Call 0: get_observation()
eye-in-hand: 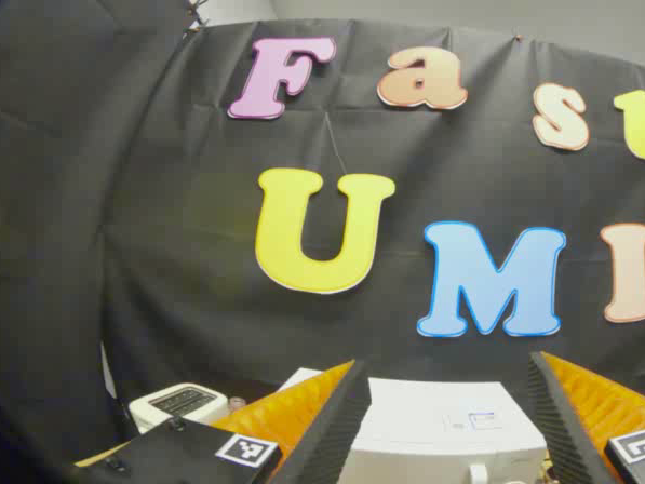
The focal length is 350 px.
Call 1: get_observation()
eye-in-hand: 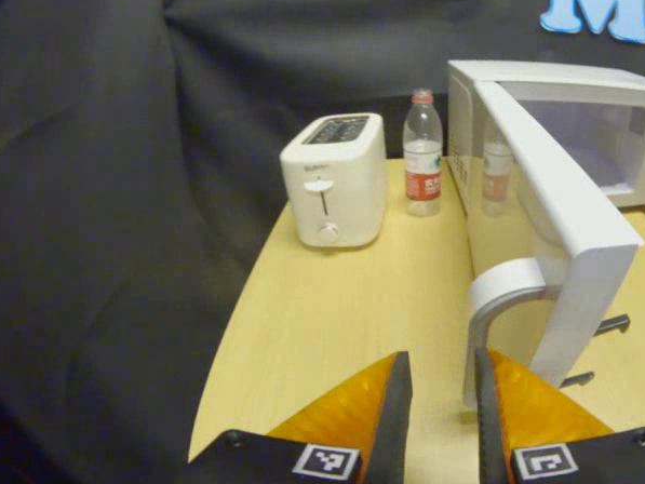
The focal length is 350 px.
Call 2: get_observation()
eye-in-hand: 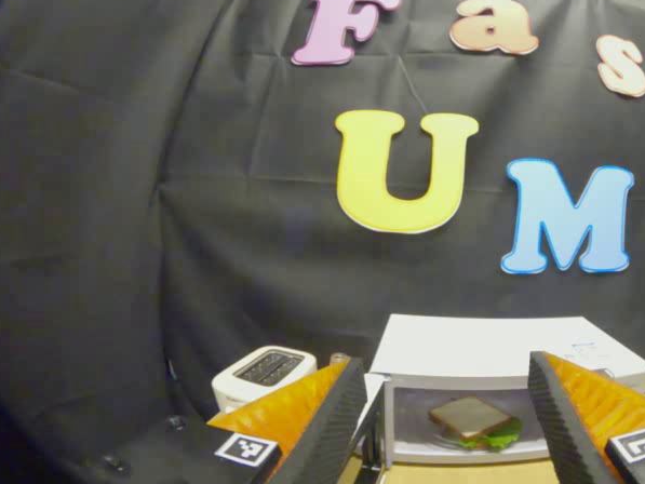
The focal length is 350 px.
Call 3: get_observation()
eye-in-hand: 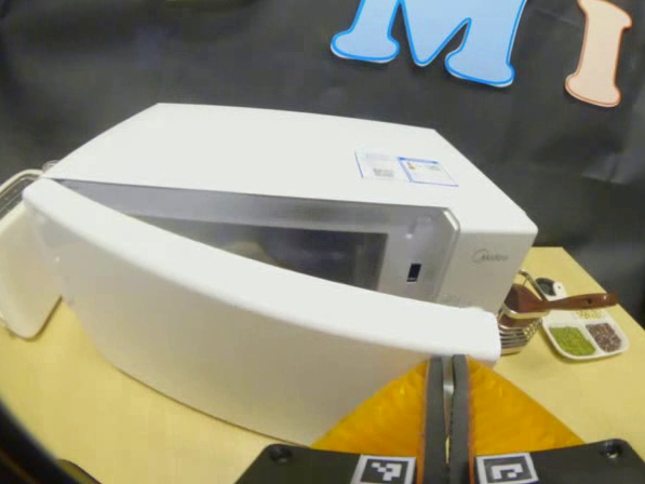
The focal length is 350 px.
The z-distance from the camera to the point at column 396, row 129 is 0.441m.
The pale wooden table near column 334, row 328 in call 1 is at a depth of 0.410m.
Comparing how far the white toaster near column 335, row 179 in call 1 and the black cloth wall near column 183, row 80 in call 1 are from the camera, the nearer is the white toaster.
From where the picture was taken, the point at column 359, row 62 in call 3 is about 0.504m away.
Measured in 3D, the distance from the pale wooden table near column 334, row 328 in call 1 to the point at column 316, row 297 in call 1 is 0.066m.
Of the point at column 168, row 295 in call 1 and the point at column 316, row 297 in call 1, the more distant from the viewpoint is the point at column 168, row 295 in call 1.
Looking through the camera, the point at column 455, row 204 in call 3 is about 0.255m away.
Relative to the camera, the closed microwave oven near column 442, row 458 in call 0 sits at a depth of 0.376m.
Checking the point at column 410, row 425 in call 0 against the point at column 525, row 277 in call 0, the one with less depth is the point at column 410, row 425 in call 0.
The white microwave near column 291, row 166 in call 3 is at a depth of 0.287m.
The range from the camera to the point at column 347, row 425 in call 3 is 0.100m.
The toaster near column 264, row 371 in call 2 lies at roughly 0.592m from the camera.
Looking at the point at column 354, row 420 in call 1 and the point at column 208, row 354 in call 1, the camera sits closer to the point at column 354, row 420 in call 1.
